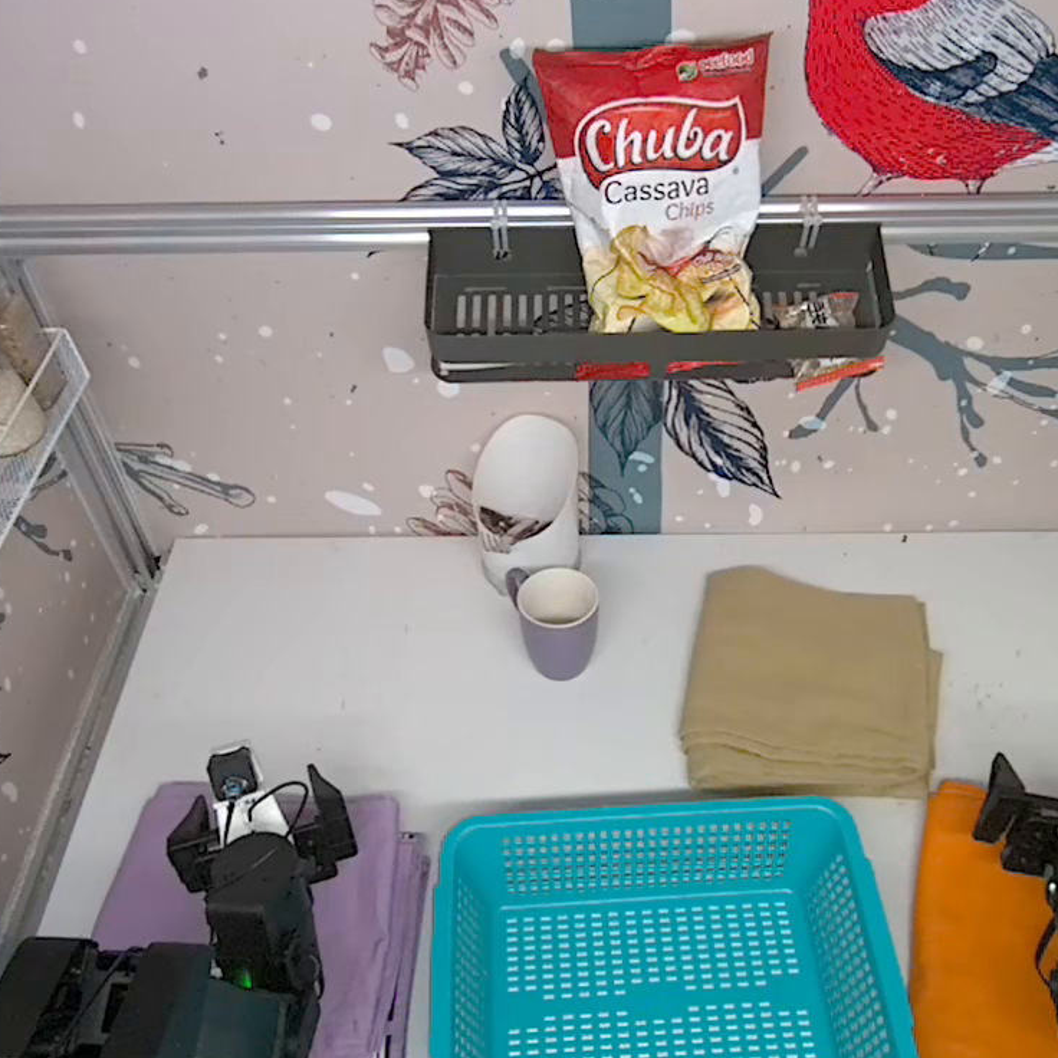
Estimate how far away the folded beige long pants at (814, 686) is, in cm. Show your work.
Real size ≈ 25.5 cm
Endpoints: (687, 673), (940, 699)
Apparent size = √((940 − 687)² + (699 − 673)²) = 254 px
Focal length ≈ 1050 px
Distance from the camera = focal length × real size ÷ apparent size = 1050 × 25.5 ÷ 254 = 105.4 cm
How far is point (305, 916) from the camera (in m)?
0.751
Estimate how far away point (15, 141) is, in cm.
91.1
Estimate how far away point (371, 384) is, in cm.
113.0
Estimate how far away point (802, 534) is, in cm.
125.7
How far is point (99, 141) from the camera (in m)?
0.911
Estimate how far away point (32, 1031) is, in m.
0.483
